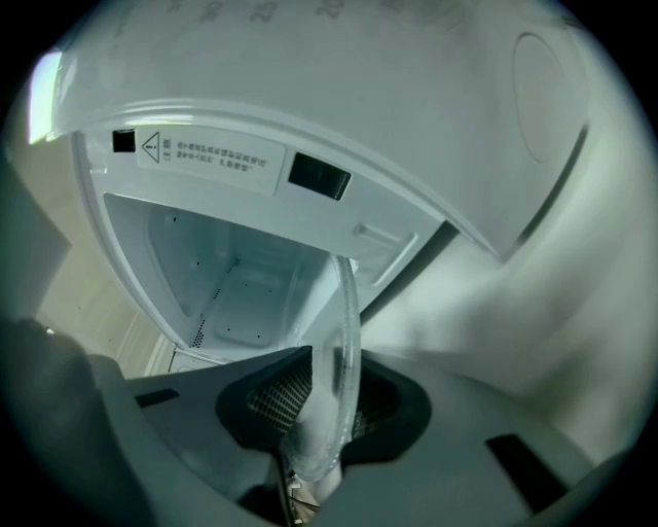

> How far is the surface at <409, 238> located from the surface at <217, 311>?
37.8 centimetres
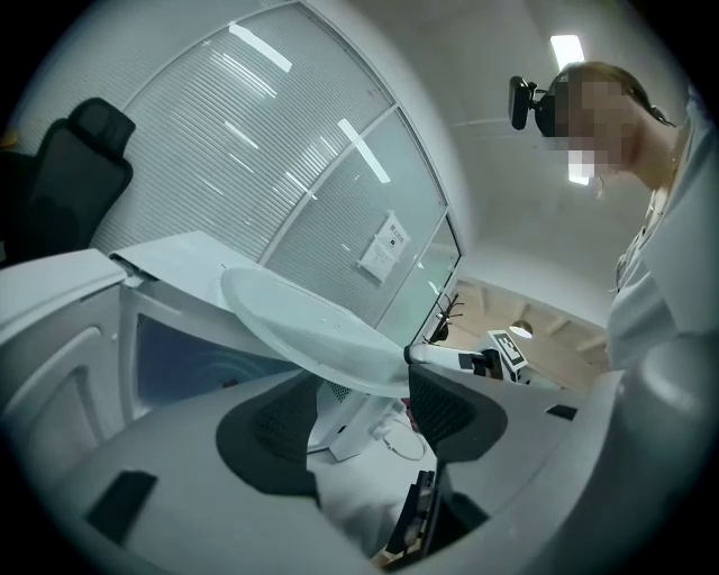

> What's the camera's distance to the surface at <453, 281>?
212.7 centimetres
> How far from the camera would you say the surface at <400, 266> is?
140.2 centimetres
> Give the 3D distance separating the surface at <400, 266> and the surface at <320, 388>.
123.7 centimetres
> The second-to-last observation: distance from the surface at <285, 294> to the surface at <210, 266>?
19.6 centimetres
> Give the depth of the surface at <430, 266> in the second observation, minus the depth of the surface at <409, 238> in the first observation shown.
166.7 centimetres
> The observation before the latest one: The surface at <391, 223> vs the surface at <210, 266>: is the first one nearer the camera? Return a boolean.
true
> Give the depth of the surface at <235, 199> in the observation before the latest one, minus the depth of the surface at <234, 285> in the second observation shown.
-8.7 centimetres
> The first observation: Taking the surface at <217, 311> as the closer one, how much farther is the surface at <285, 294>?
10.9 centimetres
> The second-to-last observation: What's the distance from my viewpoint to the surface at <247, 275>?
39.2 centimetres
